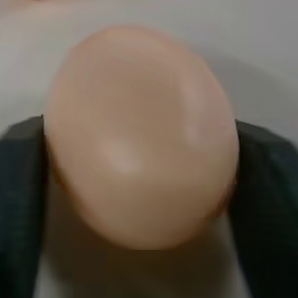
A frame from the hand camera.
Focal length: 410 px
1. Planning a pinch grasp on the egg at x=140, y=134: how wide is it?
4.0 cm
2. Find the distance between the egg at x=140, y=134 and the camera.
7.8 cm
